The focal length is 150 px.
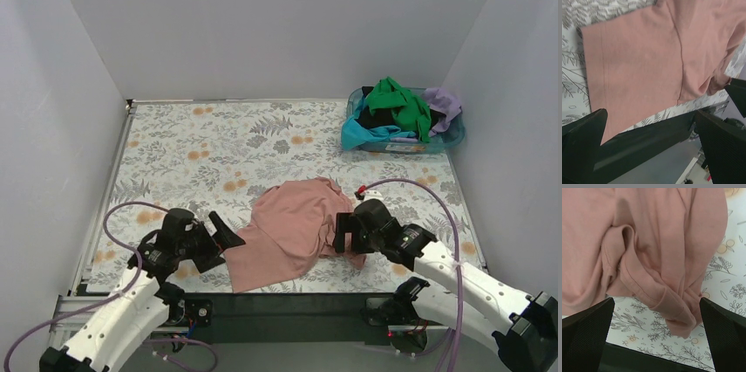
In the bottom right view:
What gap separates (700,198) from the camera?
0.471 ft

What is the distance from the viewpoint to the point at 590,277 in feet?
0.600

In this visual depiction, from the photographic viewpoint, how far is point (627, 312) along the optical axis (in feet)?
0.744

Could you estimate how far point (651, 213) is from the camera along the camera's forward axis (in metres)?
0.151

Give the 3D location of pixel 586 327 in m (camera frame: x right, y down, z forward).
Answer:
(-0.042, 0.029, 0.094)

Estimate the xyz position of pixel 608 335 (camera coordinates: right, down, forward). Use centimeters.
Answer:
(-7.5, 9.1, 24.8)

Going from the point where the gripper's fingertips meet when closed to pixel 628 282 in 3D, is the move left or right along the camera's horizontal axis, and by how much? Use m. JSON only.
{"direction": "left", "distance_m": 0.031}

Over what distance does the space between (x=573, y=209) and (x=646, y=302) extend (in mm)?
141

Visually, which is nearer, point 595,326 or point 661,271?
point 595,326

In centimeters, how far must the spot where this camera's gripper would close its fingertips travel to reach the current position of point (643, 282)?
2.7

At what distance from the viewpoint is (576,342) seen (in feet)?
0.268

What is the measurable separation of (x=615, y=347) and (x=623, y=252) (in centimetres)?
16.7

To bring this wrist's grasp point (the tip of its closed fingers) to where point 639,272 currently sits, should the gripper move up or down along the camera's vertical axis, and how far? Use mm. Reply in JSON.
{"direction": "up", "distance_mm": 29}

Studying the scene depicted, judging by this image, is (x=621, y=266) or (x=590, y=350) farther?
(x=621, y=266)

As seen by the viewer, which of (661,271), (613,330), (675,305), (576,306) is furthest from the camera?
(613,330)

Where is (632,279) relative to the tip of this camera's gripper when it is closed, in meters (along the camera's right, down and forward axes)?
(-0.027, -0.021, 0.020)

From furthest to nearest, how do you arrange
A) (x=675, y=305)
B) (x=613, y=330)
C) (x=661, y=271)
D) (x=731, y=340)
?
(x=613, y=330) > (x=661, y=271) > (x=675, y=305) > (x=731, y=340)

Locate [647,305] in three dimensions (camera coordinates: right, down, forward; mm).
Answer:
(-7, 27, 160)

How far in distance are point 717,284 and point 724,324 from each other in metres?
0.098

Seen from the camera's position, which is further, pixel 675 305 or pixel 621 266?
pixel 621 266

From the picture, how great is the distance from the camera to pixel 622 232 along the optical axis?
0.544ft

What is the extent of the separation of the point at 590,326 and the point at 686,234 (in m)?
0.124

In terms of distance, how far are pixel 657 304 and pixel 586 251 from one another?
4.02 inches

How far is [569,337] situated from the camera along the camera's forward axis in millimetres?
76

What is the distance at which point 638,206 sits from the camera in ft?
0.474

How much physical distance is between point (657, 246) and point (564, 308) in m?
0.202

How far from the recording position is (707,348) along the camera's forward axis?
0.207m
